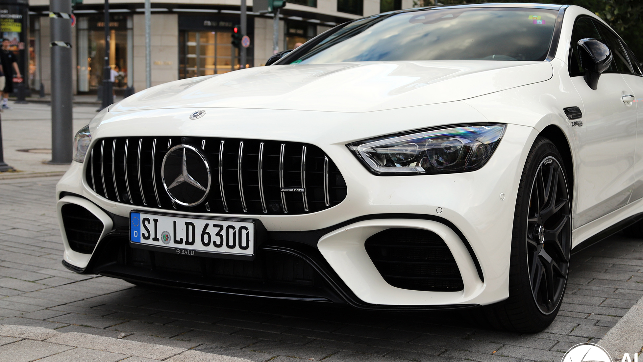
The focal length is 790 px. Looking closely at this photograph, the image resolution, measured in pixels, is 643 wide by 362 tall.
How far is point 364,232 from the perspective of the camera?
114 inches

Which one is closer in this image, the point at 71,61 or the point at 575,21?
the point at 575,21

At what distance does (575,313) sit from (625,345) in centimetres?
94

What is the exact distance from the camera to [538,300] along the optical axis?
333 cm

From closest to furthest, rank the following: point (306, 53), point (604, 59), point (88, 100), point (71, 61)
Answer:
point (604, 59)
point (306, 53)
point (71, 61)
point (88, 100)

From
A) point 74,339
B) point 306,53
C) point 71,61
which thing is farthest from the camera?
point 71,61

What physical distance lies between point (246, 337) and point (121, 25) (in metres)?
37.7

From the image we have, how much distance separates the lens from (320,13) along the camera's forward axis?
4127cm

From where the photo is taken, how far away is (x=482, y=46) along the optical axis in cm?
408

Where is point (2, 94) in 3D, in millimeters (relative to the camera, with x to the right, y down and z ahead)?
(-8899, -2424, 22262)

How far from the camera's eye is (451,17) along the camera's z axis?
4.45 m

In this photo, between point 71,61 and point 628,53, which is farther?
point 71,61

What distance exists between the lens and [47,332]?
116 inches

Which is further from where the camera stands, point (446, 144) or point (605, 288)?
point (605, 288)

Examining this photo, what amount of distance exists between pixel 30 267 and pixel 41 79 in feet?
126

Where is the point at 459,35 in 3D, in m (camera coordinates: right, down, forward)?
(0.74, -0.78, 4.21)

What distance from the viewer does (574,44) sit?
13.7 ft

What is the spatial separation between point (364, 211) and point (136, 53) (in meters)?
37.5

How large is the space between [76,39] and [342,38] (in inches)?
1500

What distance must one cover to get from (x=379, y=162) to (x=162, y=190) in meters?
0.91

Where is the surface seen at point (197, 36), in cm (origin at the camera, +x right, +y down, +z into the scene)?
(-599, -701, 3835)

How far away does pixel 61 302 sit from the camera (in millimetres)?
3995

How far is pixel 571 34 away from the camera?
4188 mm
